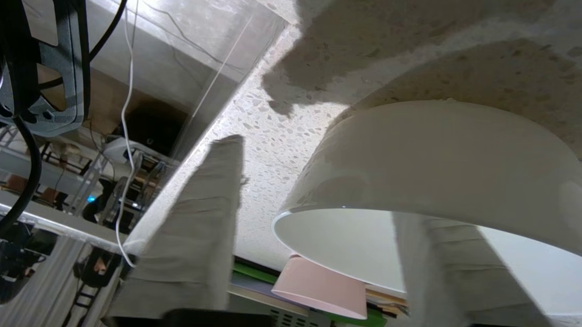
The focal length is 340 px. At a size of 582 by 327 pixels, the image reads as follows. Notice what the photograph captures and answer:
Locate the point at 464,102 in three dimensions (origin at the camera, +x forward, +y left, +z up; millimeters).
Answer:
(117, -59, 21)

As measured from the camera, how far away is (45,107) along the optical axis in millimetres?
242

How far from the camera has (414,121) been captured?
11.2 cm

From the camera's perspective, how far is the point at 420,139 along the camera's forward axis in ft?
0.344

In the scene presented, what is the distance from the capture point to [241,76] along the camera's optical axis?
14.2cm

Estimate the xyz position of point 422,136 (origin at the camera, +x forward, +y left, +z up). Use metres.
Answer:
(0.106, -0.041, 0.008)

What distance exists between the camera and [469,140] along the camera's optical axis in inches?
4.04

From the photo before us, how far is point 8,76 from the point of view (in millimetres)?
205

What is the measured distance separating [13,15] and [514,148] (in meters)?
0.260

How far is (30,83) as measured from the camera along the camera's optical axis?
0.224m

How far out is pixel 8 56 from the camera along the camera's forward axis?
0.199 metres

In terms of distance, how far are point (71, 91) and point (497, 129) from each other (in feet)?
0.838

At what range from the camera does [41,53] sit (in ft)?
0.728

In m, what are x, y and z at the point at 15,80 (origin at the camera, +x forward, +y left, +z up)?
(0.210, 0.175, 0.053)
